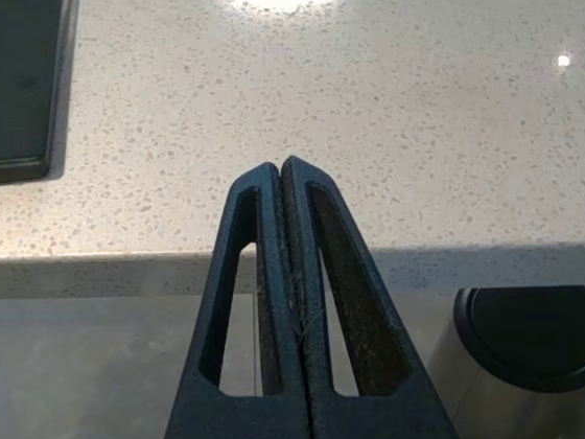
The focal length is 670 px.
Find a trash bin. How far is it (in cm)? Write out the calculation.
Position in the image: (523, 350)
Endpoints: (447, 330), (577, 409)
Apparent size = sqrt((577 - 447)^2 + (409 - 330)^2) = 152 px
Real size ≈ 17.8 cm
Distance = focal length * real size / apparent size = 670 * 17.8 / 152 = 78.5 cm
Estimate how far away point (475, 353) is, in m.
0.793
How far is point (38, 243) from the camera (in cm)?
32.4
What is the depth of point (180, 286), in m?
0.330
